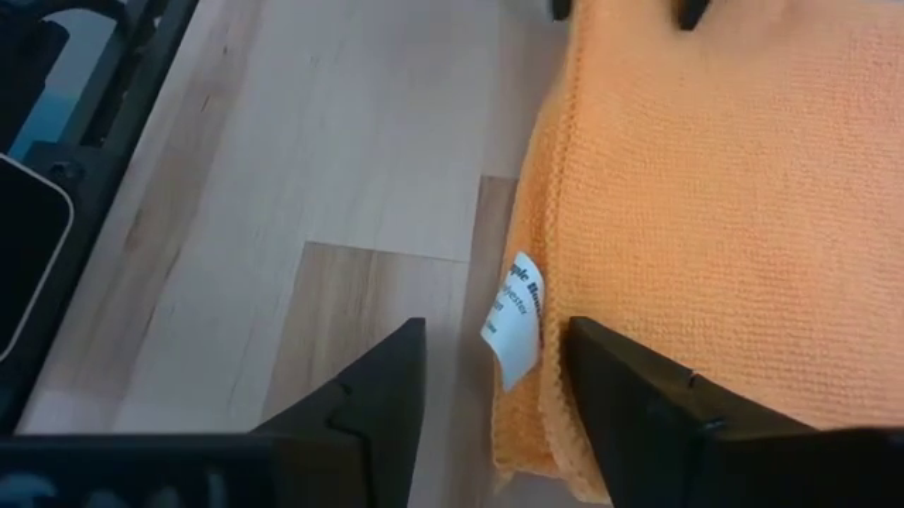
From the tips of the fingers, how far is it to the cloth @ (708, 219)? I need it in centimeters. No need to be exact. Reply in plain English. It's 6 cm.
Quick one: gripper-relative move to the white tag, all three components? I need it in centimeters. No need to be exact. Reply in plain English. 0 cm right, 1 cm up and 1 cm back to reach the white tag.
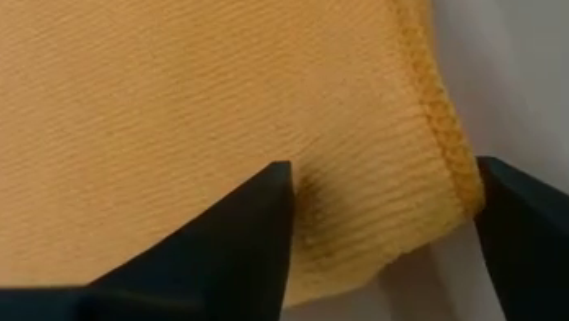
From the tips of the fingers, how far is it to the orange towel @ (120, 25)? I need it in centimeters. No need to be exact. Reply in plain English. It's 8 cm.
